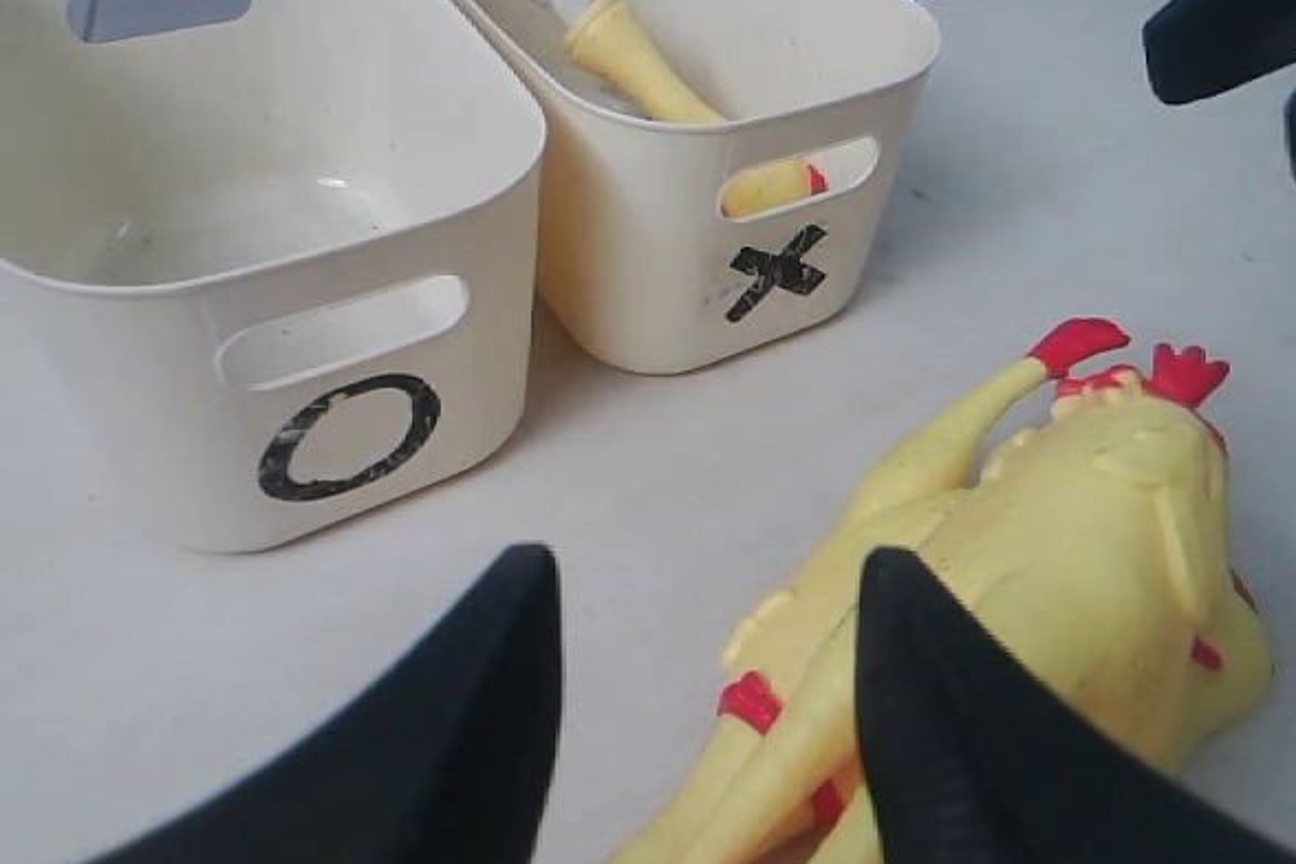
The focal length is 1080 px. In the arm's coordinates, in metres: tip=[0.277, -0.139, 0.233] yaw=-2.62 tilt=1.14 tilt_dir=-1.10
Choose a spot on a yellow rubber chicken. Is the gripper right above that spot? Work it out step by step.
Yellow rubber chicken: at (1081, 547)
Spot straight below the gripper: below the image
Error right in the image ~ 0.106 m
Error up in the image ~ 0.089 m
Image right, in the arm's axes = (cos(yaw), sin(yaw)) = (cos(-2.62), sin(-2.62)) = (-0.867, -0.498)
Image up, in the arm's axes = (-sin(yaw), cos(yaw)) = (0.498, -0.867)
Move = error right * image right + error up * image up = 0.106 * (-0.867, -0.498) + 0.089 * (0.498, -0.867) = (-0.048, -0.130) m
Target = tip + move = (0.277, -0.139) + (-0.048, -0.130) = (0.229, -0.269) m
Distance to move = sqrt((-0.048)**2 + (-0.130)**2) = 0.139 m
Lined up (within 0.02 m)? 0.139 >= 0.02, so no
